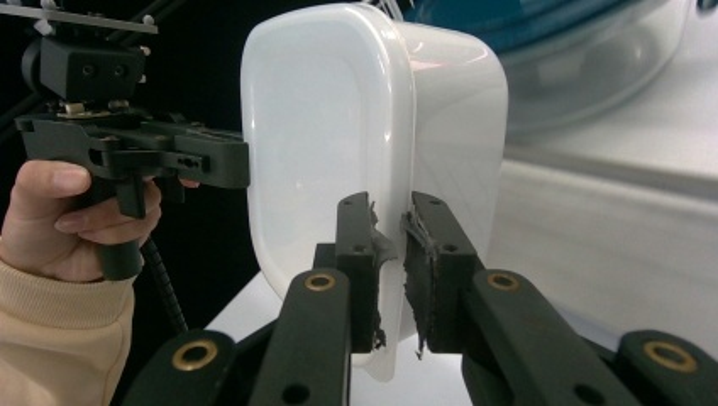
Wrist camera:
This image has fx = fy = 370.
range delta the point at (92, 256) minus the point at (361, 98): 14 centimetres
depth reading for the container at (373, 126): 11 centimetres
direct distance the point at (329, 208)–the container at (373, 126): 6 centimetres
the point at (188, 366) depth value: 5 centimetres
3D dist the point at (554, 220) to the point at (188, 366): 40 centimetres
more remote of the point at (471, 197) and the point at (347, 149): the point at (471, 197)
the point at (554, 220) z distance from camera: 38 centimetres
the point at (329, 208) z distance from camera: 16 centimetres
